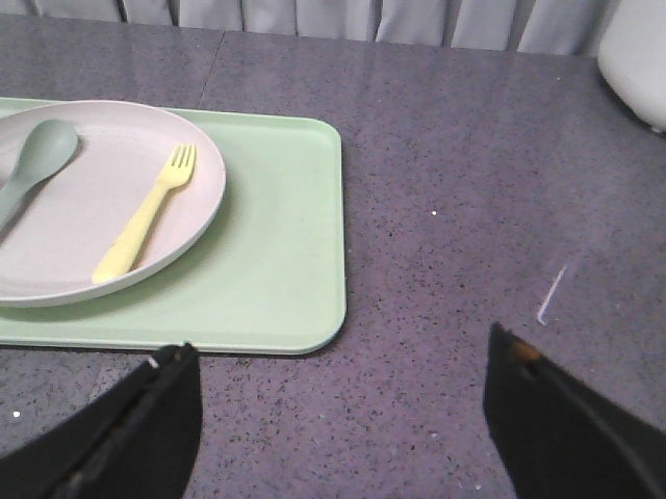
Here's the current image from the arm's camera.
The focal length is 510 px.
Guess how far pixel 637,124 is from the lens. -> Roughly 0.561 meters
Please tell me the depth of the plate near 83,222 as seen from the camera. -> Roughly 0.387 meters
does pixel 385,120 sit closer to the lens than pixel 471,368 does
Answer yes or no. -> No
